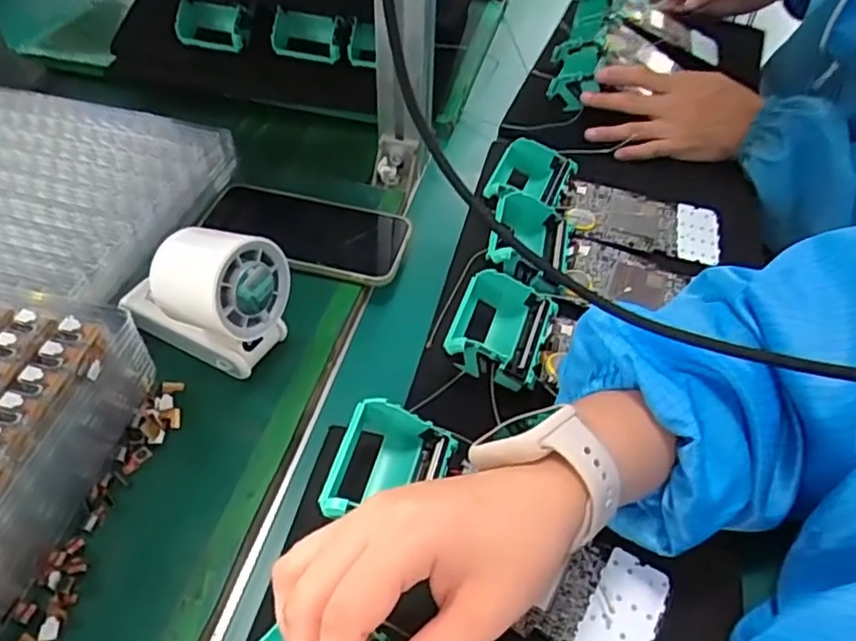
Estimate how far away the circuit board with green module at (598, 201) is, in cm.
52.5
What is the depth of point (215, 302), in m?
0.365
